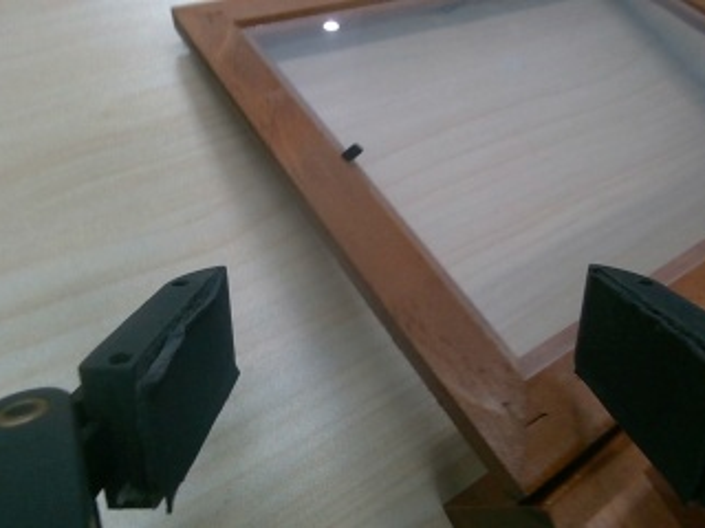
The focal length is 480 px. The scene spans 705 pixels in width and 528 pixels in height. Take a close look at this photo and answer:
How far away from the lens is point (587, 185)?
0.205 m

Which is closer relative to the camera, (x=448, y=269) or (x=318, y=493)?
(x=318, y=493)

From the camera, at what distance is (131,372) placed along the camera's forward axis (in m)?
0.062

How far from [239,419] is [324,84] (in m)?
0.136

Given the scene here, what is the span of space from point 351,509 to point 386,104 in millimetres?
153

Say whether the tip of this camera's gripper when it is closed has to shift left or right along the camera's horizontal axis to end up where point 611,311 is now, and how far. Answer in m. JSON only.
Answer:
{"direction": "right", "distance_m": 0.035}

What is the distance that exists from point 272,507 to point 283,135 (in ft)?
0.348

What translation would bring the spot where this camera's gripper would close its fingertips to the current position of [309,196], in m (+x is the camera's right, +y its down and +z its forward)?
(-0.023, -0.026, 0.017)

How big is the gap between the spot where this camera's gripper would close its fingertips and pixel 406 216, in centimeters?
7.0

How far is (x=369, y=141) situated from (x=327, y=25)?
6.7 centimetres

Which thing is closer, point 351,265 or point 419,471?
point 351,265

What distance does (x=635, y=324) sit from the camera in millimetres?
79

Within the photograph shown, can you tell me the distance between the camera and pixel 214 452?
5.13 inches

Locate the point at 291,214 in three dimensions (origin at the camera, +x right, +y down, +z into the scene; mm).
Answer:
(-21, -17, 168)

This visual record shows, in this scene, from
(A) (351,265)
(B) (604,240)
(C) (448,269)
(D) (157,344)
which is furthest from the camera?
(B) (604,240)

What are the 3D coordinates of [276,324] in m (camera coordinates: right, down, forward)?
(-0.024, 0.019, 0.150)

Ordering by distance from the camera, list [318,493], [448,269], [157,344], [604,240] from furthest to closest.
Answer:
[604,240], [448,269], [318,493], [157,344]

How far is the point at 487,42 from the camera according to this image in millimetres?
235

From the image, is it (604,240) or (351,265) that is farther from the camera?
(604,240)

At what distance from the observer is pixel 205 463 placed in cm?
12.9

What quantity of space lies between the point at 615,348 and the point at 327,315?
0.293 ft

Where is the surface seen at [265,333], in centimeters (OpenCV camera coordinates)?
(-2.7, 2.1, 14.8)

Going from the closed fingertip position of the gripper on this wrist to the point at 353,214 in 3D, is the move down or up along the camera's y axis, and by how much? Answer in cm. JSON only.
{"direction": "up", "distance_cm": 2.0}

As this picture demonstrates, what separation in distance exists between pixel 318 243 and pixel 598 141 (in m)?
0.146

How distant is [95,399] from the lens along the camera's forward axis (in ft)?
0.205

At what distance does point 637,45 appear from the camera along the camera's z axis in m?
0.263

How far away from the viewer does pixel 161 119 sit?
0.571ft
